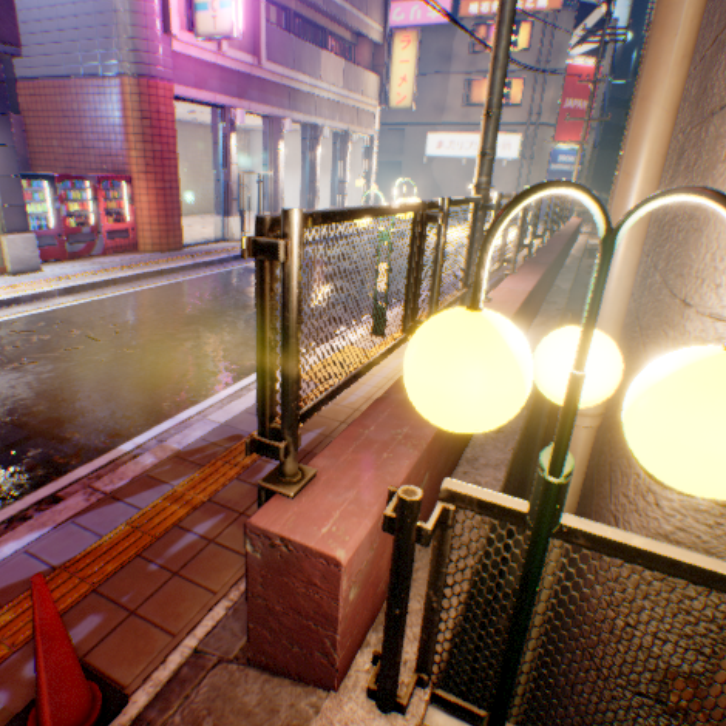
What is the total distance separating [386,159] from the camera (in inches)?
1404

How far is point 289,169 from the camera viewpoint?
27.8 meters

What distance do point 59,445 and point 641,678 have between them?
16.5 ft

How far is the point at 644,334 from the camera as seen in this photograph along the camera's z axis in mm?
2896

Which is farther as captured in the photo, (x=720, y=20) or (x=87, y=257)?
(x=87, y=257)

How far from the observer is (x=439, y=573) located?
2.11m

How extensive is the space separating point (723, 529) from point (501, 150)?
112 ft

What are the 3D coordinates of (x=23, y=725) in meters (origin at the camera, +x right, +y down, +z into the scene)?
(-1.56, 1.67, 2.20)

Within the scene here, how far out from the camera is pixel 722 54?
2.43 m

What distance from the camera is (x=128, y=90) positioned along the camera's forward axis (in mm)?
12673

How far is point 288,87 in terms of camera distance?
18.0 m

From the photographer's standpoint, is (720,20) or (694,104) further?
(694,104)

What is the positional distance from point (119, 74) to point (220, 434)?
486 inches

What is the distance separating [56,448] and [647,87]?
5365mm

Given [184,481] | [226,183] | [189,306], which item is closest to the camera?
[184,481]

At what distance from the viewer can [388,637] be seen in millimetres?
2052

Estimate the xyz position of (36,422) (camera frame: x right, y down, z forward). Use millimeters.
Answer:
(-3538, 642, 5174)

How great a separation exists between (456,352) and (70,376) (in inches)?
264

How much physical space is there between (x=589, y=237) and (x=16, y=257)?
22725 mm

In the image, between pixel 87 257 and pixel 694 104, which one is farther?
pixel 87 257

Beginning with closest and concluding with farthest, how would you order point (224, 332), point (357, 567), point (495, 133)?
point (357, 567) → point (495, 133) → point (224, 332)

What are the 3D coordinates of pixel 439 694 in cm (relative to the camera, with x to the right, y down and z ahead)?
(35, 154, 232)

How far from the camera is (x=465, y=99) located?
108ft
